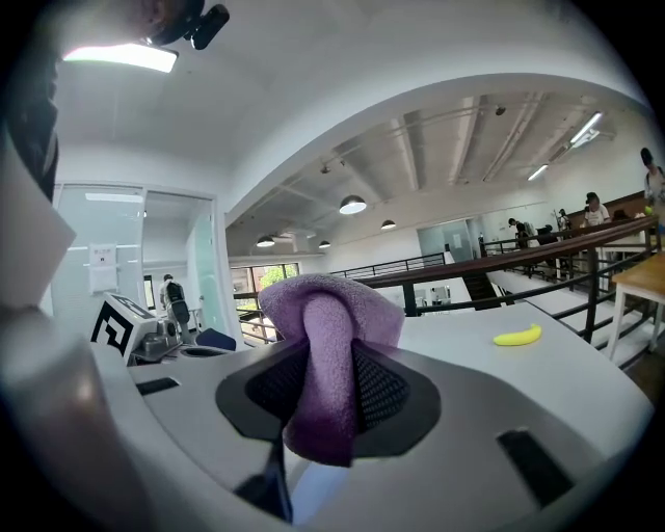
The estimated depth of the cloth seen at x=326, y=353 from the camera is 0.09 m.
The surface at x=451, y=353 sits 0.39 m from the camera.
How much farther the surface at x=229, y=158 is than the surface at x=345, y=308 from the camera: 1.94 m.
